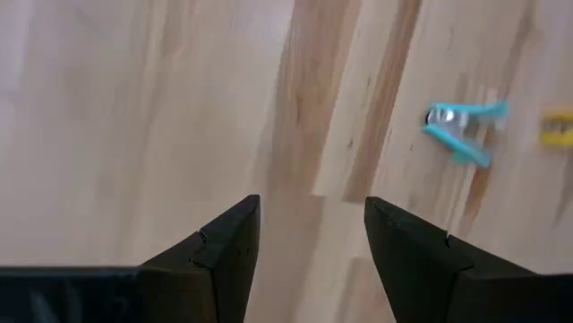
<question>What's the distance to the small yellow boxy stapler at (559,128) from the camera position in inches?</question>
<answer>about 9.6 in</answer>
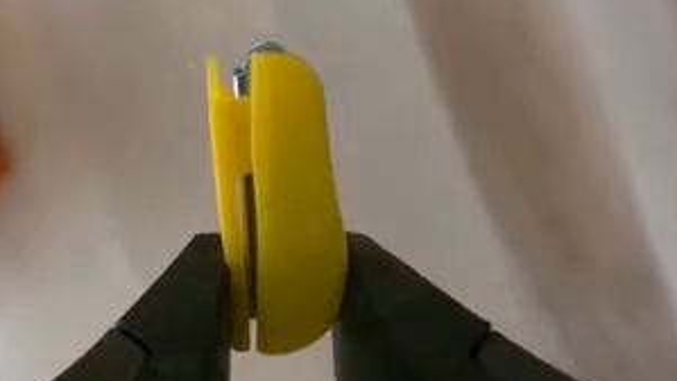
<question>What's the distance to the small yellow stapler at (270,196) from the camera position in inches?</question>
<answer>about 3.6 in</answer>
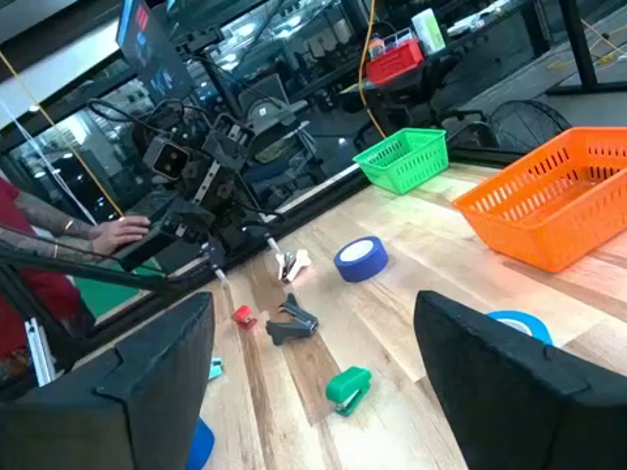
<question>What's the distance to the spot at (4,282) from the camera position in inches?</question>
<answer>about 25.6 in</answer>
